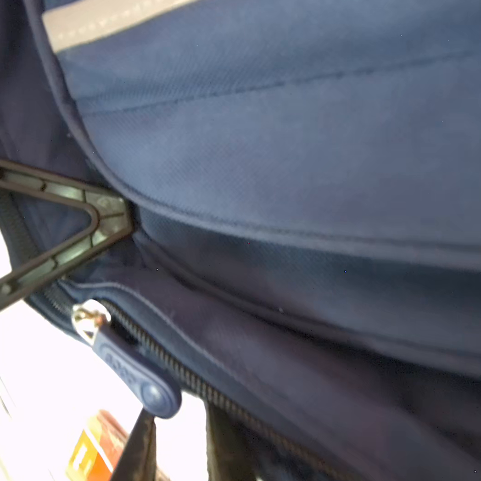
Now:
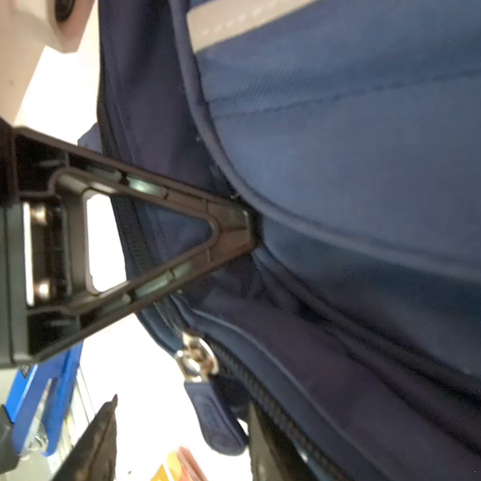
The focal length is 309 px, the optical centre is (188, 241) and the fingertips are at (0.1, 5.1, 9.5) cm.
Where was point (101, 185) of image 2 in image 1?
out of view
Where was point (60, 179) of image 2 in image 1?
out of view
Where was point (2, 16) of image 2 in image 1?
out of view
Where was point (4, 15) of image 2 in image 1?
out of view
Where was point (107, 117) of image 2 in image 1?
out of view
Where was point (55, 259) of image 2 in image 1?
out of view
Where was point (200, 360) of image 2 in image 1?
[92, 316]
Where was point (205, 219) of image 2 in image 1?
[83, 208]
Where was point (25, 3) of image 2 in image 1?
out of view
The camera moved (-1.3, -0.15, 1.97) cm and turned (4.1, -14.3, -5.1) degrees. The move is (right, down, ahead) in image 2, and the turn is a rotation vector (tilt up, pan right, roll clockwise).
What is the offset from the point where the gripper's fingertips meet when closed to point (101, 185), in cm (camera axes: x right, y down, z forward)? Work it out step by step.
In image 1: out of view, so can't triangulate
Depth by eye: about 11.2 cm
Right of the camera = (x - centre x) * depth / focal length = (101 - 188) * 11.2 / 309 = -3.2 cm
Down from the camera = (y - centre y) * depth / focal length = (185 - 241) * 11.2 / 309 = -2.0 cm
From the fingertips = (right, down, depth) - fingertips = (-3.2, -2.0, 11.2) - (0.1, 5.1, 9.5) = (-3.3, -7.1, 1.7) cm
If I closed now, would that point be between the fingertips? no
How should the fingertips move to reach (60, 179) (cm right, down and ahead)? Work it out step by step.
In image 1: out of view, so can't triangulate
Depth by eye: about 10.6 cm
Right of the camera = (x - centre x) * depth / focal length = (60 - 188) * 10.6 / 309 = -4.4 cm
Down from the camera = (y - centre y) * depth / focal length = (179 - 241) * 10.6 / 309 = -2.1 cm
From the fingertips = (right, down, depth) - fingertips = (-4.4, -2.1, 10.6) - (0.1, 5.1, 9.5) = (-4.5, -7.2, 1.1) cm
If I closed now, would that point be between the fingertips? no
